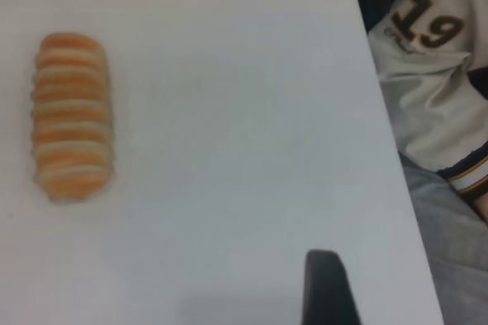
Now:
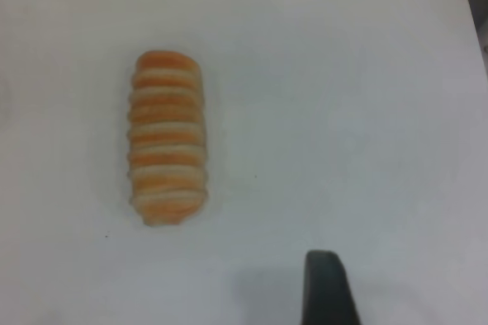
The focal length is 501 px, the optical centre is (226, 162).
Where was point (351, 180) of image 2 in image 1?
[252, 157]
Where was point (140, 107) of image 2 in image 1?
[43, 86]
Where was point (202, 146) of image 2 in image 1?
[107, 124]
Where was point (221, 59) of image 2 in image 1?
[127, 44]
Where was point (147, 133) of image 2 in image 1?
[51, 110]
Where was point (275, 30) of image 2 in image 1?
[179, 18]
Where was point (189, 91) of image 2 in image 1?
[93, 70]
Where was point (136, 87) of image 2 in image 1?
[40, 67]
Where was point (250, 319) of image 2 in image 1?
[157, 289]
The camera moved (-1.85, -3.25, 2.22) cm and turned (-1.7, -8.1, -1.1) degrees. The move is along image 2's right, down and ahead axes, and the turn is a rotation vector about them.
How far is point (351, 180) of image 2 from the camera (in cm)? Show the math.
In image 1: (252, 157)
Lens distortion: small
Without the rotation = (252, 157) rotated by (1.7, 8.1, 1.1) degrees = (324, 143)
Shift in y = 143 - 180 = -37 px
Pixels from centre = 143 - 162 = -19 px
Depth = (focal length · move down - pixels from centre · move ahead) / shift = (501 · (-3.25) - (-19) · 2.22) / (-37) = (-1628.25 - (-42.18)) / (-37) = -1586.07 / (-37) = 42.9 cm
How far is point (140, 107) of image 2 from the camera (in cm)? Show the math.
In image 1: (43, 86)
Lens distortion: small
Without the rotation = (43, 86) rotated by (1.7, 8.1, 1.1) degrees = (121, 71)
Shift in y = 71 - 107 = -36 px
Pixels from centre = 71 - 162 = -91 px
Depth = (focal length · move down - pixels from centre · move ahead) / shift = (501 · (-3.25) - (-91) · 2.22) / (-36) = (-1628.25 - (-202.02)) / (-36) = -1426.23 / (-36) = 39.6 cm
